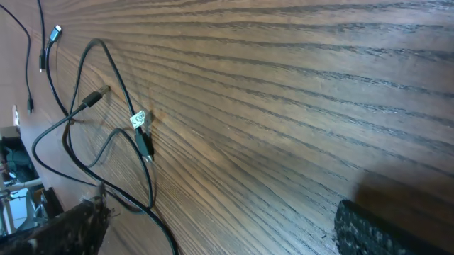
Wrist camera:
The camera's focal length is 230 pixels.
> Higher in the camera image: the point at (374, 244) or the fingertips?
the fingertips
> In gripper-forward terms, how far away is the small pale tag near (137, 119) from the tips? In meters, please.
0.116 meters
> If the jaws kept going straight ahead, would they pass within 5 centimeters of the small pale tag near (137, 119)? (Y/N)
N
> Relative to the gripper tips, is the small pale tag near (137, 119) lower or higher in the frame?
higher
